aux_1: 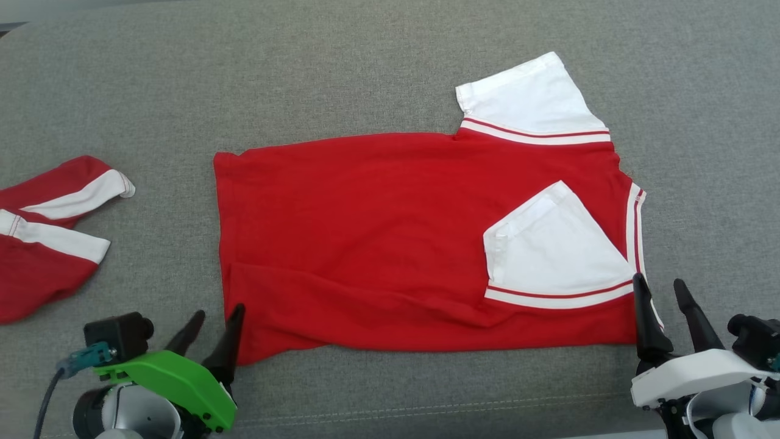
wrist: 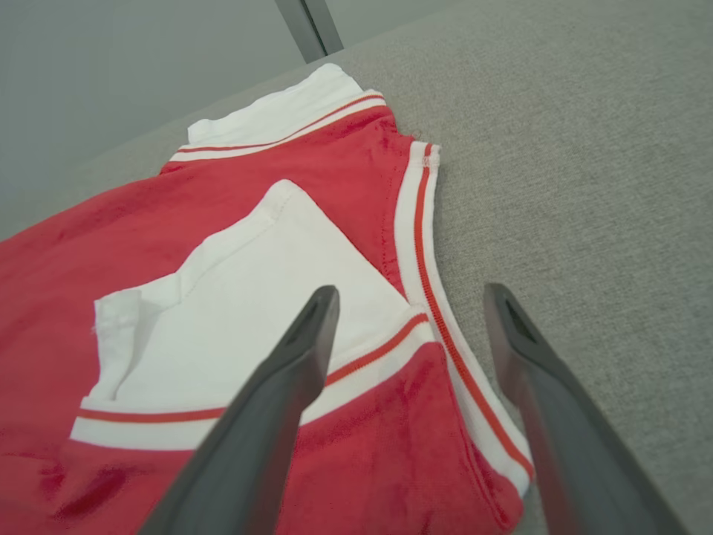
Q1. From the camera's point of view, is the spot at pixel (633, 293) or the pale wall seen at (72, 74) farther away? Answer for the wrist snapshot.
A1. the pale wall seen at (72, 74)

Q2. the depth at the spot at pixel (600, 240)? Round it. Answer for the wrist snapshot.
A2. 13 centimeters

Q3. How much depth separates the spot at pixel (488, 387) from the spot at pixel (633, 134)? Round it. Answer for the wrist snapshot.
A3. 4 centimeters

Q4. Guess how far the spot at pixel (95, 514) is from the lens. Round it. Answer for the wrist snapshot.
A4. 14 centimeters

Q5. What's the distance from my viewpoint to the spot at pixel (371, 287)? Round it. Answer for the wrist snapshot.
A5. 15 centimeters

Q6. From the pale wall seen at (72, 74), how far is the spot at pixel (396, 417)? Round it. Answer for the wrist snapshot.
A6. 84 centimeters

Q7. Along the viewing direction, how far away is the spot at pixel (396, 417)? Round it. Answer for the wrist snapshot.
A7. 12 centimeters

